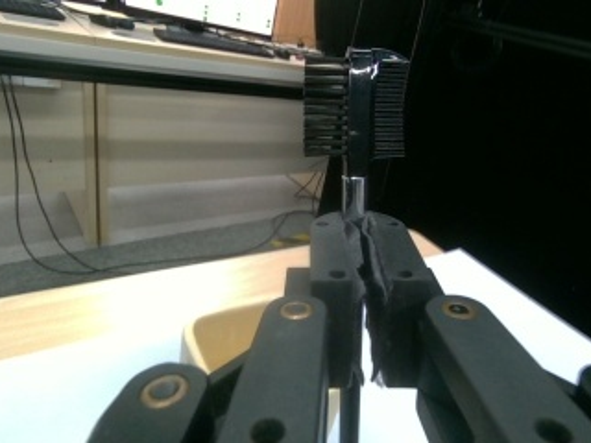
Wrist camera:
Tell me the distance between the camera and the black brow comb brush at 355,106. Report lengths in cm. approximately 10.2cm
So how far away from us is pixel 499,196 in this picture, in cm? approximately 117.9cm
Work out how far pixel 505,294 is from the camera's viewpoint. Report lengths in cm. approximately 53.5cm
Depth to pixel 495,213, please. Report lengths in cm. approximately 119.5cm
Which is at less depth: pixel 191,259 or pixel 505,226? pixel 505,226
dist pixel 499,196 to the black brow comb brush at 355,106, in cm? approximately 123.5cm
